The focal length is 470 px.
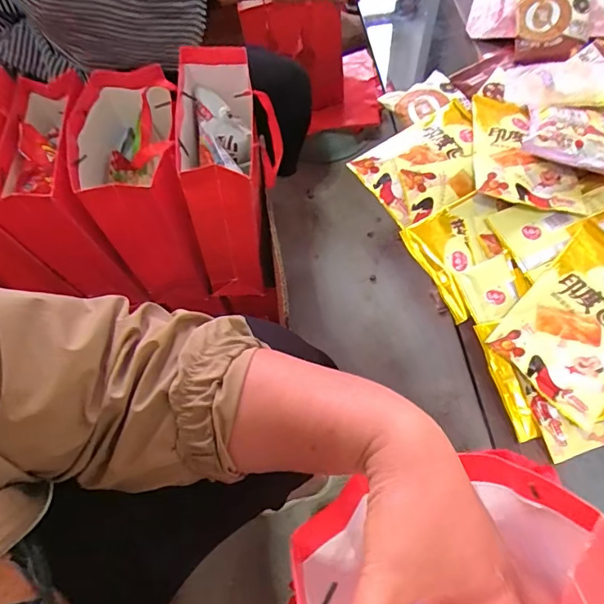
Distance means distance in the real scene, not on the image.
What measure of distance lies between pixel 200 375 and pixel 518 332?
27.1 cm

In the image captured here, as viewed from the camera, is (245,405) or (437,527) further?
(245,405)

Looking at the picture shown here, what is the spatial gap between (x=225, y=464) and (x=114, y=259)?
1.244ft

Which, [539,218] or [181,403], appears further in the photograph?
[539,218]

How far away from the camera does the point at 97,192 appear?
1.593ft

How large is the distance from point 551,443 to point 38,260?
574 millimetres

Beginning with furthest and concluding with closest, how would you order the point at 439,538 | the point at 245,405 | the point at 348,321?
the point at 348,321 > the point at 245,405 > the point at 439,538

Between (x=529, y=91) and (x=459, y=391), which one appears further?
(x=459, y=391)

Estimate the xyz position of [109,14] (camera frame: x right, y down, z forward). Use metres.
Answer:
(-0.212, -0.316, 0.520)

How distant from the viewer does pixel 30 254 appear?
0.556 m

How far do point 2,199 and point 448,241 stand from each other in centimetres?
45.4

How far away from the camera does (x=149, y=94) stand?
0.543m

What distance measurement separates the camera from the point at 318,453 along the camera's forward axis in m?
0.282

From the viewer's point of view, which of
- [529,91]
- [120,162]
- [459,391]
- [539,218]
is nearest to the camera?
[539,218]

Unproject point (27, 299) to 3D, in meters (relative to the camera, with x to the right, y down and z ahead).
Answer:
(-0.171, -0.001, 0.294)

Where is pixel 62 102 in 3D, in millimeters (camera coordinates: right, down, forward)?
(-290, -242, 574)

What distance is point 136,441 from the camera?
0.979ft

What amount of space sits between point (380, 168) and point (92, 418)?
364mm

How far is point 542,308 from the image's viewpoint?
1.334 feet

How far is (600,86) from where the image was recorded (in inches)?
19.05

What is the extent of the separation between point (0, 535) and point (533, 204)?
47.1 cm

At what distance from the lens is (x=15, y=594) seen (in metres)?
0.262

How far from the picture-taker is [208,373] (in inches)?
11.71
